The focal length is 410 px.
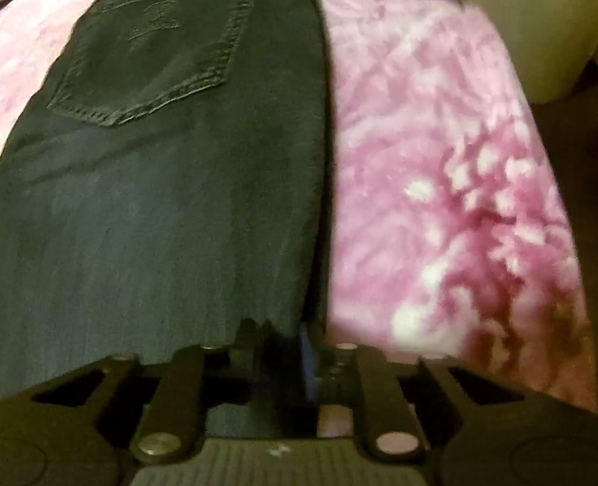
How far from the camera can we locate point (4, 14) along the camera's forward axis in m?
0.491

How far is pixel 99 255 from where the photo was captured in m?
0.206

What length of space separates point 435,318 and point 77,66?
1.069 feet

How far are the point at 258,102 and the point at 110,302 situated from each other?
0.452ft

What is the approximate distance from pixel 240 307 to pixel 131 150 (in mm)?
126

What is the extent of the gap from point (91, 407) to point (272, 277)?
117 millimetres

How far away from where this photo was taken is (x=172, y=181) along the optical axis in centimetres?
21.4

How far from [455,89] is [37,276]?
0.895 ft

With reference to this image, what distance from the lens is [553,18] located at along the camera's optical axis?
0.590 m

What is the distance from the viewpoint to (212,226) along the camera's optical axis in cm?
19.7

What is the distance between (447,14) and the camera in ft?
0.786

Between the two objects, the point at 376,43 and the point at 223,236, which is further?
the point at 376,43

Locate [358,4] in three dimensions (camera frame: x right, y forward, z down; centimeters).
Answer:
(4.5, 26.1, -17.5)

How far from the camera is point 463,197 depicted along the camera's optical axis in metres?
0.185

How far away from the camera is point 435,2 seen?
0.811ft

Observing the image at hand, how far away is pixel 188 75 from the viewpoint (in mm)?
244

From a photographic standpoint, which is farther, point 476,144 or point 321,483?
point 476,144

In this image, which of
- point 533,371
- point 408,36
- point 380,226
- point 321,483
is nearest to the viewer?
point 321,483

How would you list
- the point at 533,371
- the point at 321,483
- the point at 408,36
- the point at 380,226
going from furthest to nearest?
the point at 408,36, the point at 380,226, the point at 533,371, the point at 321,483

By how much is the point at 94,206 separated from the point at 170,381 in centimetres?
17.3

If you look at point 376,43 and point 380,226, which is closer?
point 380,226

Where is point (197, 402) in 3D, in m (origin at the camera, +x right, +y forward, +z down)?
(-0.020, 0.076, 0.032)

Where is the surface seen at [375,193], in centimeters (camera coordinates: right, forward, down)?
(3.7, 19.5, -2.4)
